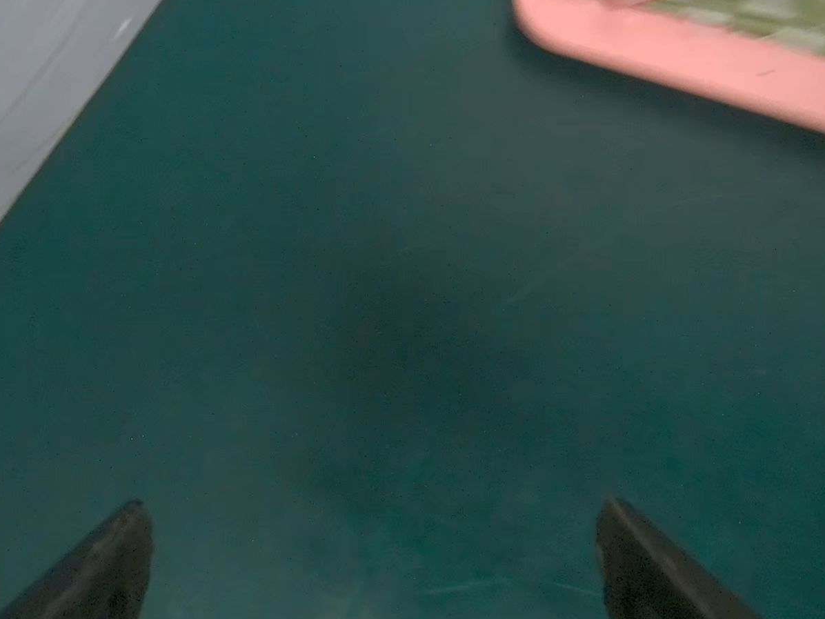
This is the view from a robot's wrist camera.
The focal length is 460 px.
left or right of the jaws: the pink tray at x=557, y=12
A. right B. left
A. right
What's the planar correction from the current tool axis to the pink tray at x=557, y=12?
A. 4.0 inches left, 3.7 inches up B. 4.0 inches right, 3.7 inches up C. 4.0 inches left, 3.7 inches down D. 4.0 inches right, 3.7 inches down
B. 4.0 inches right, 3.7 inches up
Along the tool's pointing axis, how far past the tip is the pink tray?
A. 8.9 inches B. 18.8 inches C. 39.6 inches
A. 8.9 inches
